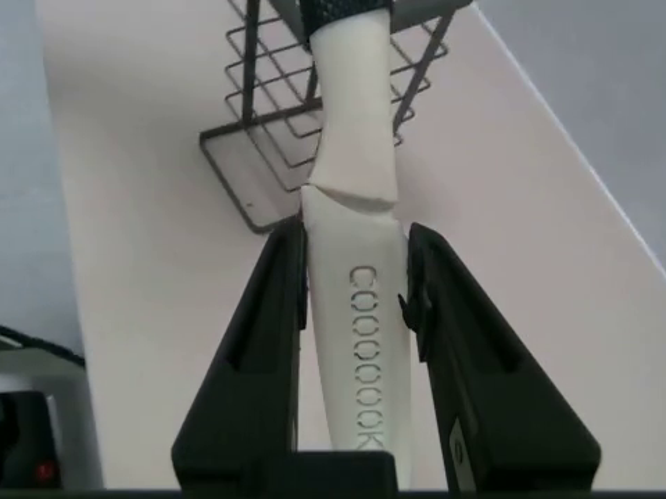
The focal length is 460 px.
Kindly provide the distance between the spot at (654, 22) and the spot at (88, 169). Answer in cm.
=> 59.4 cm.
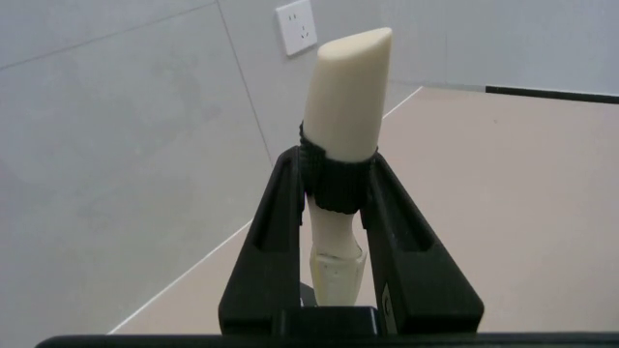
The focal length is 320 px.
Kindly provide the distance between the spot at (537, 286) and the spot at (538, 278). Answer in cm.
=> 1.2 cm.
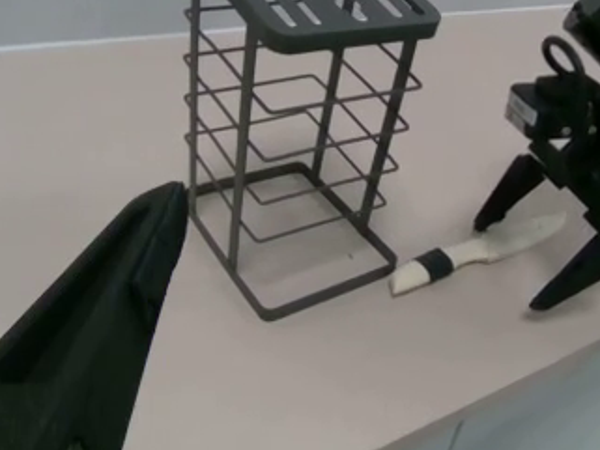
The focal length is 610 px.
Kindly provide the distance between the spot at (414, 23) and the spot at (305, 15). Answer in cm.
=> 6.5 cm.
